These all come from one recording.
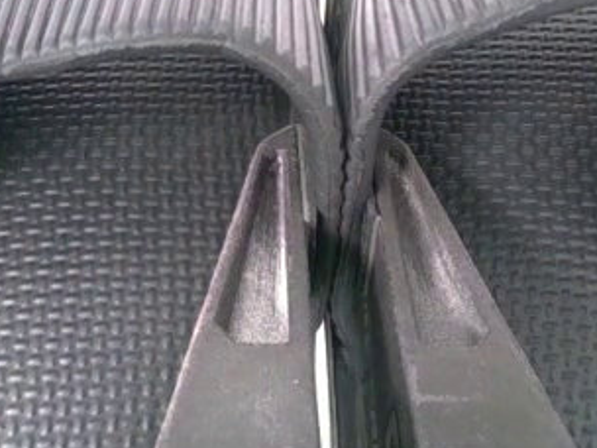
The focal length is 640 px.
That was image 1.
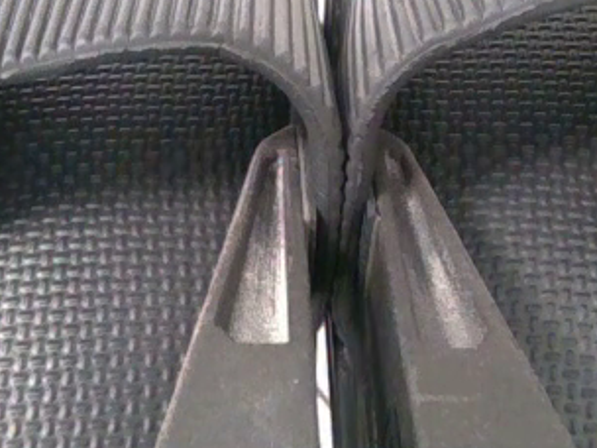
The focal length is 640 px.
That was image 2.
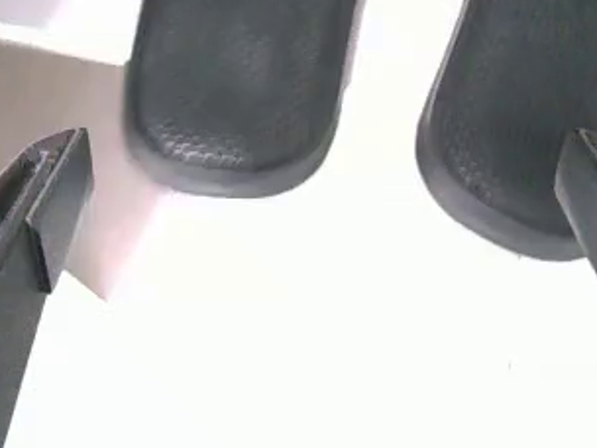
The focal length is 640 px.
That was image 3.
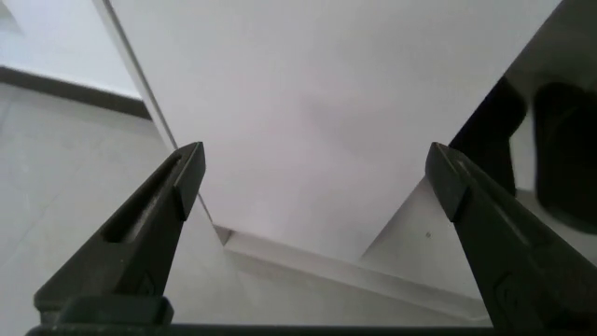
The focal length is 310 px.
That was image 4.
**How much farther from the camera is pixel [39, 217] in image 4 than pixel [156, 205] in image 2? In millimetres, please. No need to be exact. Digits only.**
442

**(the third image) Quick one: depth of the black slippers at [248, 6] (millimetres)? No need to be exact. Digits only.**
194

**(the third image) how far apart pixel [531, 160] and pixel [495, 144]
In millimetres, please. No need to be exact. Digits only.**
11

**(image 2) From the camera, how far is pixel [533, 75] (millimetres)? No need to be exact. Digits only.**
127

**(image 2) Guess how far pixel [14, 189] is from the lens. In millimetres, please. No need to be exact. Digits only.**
117

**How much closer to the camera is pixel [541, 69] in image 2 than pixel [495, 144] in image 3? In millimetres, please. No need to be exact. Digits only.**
54

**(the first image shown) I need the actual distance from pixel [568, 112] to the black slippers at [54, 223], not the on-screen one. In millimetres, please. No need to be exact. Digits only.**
111

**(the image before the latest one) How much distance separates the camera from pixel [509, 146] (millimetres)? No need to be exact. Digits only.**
181

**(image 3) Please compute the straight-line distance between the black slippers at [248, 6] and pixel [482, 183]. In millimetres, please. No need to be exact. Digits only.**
88

